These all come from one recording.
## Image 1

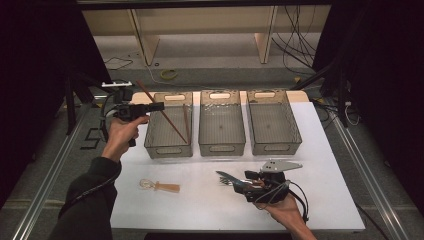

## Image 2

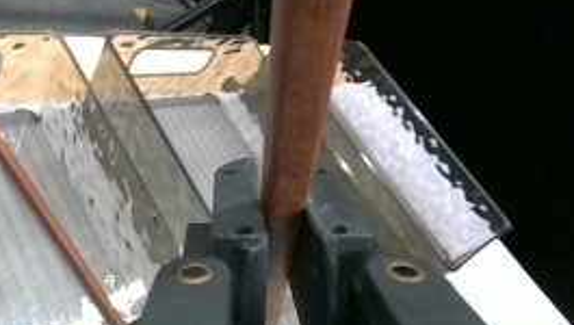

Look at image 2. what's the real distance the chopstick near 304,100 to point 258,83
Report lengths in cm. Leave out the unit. 38.5
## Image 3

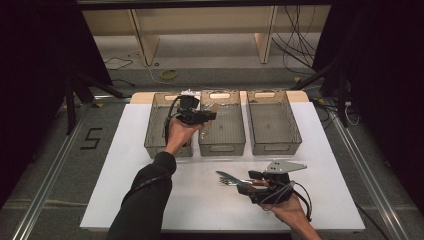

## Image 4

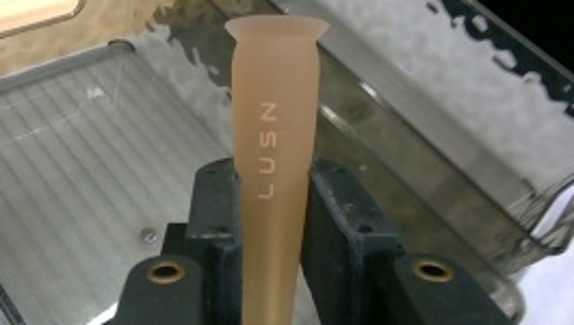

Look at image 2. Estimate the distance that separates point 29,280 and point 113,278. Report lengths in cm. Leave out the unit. 5.1
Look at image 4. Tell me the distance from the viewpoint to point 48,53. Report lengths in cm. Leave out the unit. 26.4
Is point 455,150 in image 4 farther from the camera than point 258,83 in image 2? No
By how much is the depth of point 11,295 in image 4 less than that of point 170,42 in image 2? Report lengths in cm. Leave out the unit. 17.9
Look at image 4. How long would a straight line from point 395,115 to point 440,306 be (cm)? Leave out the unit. 17.9
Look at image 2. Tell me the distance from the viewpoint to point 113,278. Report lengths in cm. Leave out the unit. 29.1
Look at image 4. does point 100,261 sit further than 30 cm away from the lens No
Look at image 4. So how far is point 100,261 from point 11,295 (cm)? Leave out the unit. 4.0
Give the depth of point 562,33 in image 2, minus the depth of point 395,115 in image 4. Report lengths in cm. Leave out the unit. 72.2
